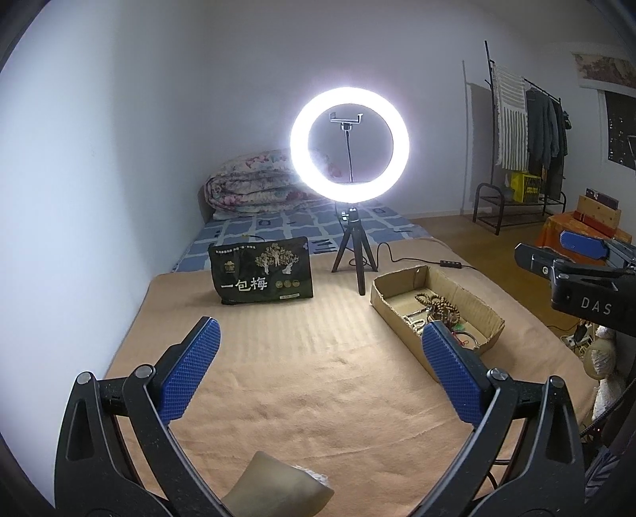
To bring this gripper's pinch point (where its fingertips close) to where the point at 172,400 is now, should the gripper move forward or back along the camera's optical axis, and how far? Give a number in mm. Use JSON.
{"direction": "back", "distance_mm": 73}

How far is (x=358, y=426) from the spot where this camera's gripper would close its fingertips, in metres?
0.267

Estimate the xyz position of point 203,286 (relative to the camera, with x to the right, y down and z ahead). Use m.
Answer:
(-0.329, 0.101, 0.641)

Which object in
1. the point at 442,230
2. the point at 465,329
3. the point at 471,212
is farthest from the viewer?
the point at 471,212

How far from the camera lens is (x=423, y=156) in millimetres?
1824

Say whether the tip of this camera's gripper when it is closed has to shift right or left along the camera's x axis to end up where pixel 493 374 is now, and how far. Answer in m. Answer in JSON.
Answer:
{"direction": "right", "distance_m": 0.064}

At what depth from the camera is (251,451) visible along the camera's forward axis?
245mm

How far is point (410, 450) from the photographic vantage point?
0.230m

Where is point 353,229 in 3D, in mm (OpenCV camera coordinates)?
(82, -51, 585)

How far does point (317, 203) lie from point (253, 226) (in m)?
0.408

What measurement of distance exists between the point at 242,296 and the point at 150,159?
58.6 cm

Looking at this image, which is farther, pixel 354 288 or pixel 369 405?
pixel 354 288

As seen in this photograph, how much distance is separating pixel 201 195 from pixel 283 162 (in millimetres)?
491

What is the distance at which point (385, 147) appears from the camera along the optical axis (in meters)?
0.497

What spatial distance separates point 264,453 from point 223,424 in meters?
0.084

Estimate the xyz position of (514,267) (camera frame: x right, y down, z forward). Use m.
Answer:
(1.237, 0.107, 1.183)

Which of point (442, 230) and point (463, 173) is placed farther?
point (463, 173)

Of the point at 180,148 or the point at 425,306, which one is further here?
the point at 180,148

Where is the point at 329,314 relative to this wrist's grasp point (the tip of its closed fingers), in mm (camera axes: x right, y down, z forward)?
(23, 103, 389)

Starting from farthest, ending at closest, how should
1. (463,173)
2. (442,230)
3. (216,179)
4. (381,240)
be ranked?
(463,173) → (442,230) → (216,179) → (381,240)

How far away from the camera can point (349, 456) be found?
0.775 ft

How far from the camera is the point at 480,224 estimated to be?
1.846m

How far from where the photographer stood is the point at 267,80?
4.462 ft

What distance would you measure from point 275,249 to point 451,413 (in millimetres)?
474

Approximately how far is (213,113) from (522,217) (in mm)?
3017

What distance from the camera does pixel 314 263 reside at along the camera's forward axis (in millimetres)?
741

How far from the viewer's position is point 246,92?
1.367m
